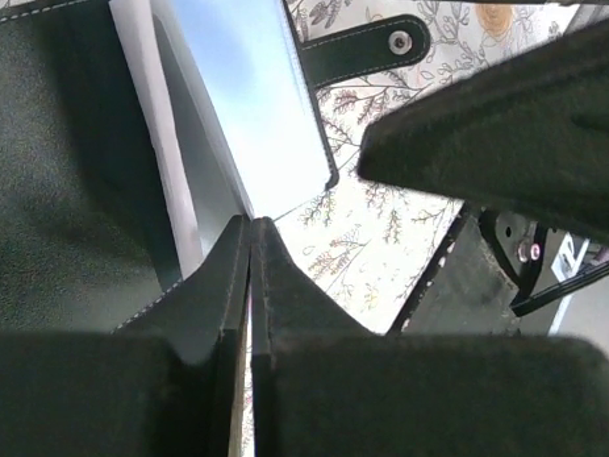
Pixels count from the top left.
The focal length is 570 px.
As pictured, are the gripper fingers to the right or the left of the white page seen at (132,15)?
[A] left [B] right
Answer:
B
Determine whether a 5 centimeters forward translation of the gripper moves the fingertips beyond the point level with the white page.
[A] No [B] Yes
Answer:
A
